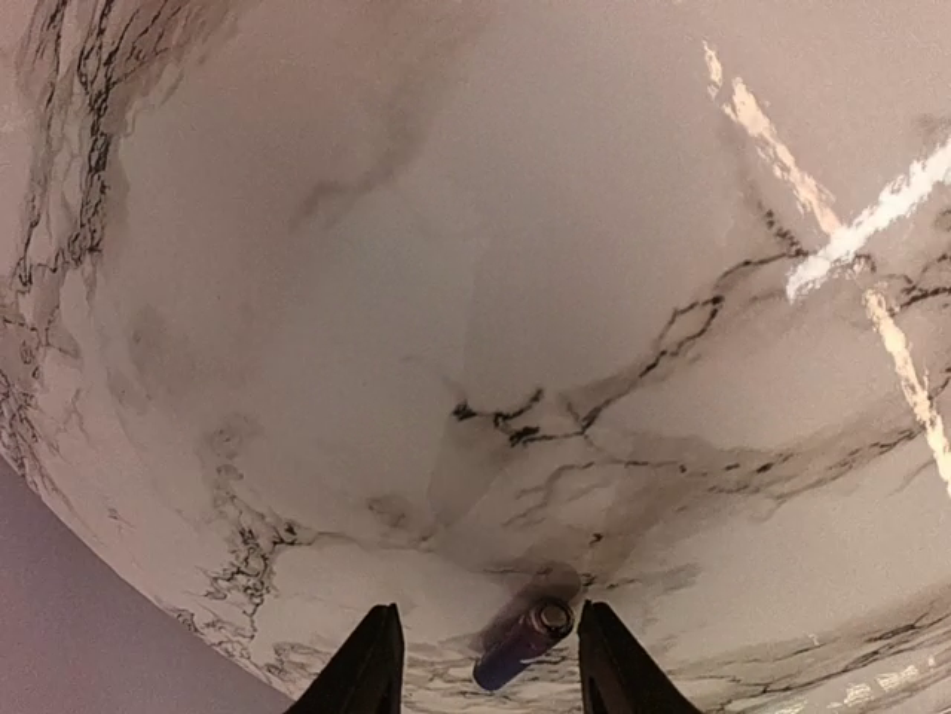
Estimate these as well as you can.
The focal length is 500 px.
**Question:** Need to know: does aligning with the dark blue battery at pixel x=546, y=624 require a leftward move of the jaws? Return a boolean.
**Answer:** False

